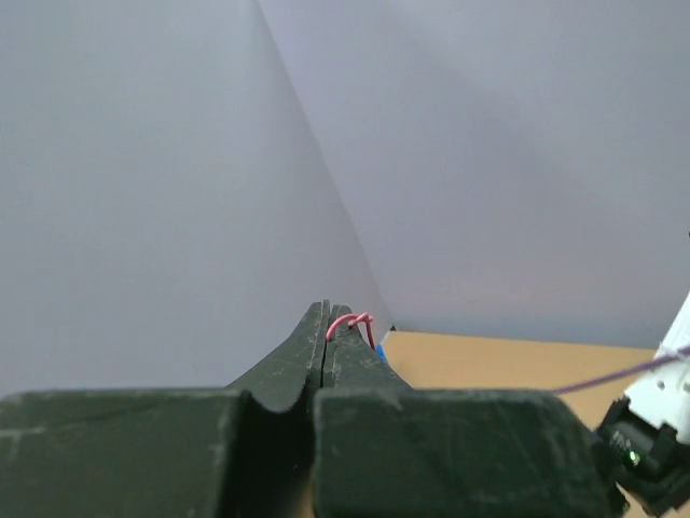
Input: Depth of point (357, 137) from the viewer? Answer in a sentence.
Output: Point (357, 137) sits 95.2 cm from the camera.
Input: Work out which of point (616, 48) and point (315, 32) is closer to the camera. Answer in a sentence.
Output: Between point (616, 48) and point (315, 32), the one closer to the camera is point (616, 48).
Input: Quick one: depth of point (149, 305)? Answer in a sentence.
Output: In camera coordinates, point (149, 305) has a depth of 69.9 cm.
Input: what's the gap in depth from point (7, 267) to point (409, 246)
Answer in a sentence.
Output: Along the optical axis, point (409, 246) is offset behind point (7, 267) by 49.3 cm.
